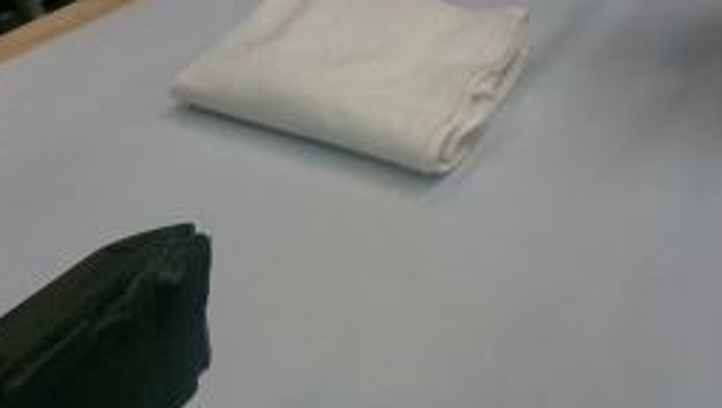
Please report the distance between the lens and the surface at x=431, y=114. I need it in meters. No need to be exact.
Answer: Roughly 0.30 m.
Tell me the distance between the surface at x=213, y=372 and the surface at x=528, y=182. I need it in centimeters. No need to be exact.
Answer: I'd say 16 cm.
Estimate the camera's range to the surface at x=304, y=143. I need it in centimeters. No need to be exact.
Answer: About 34 cm.
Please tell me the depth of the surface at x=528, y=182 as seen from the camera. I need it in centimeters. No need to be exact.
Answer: Approximately 29 cm.
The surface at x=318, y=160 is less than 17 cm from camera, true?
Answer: No.
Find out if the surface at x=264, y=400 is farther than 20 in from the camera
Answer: No.
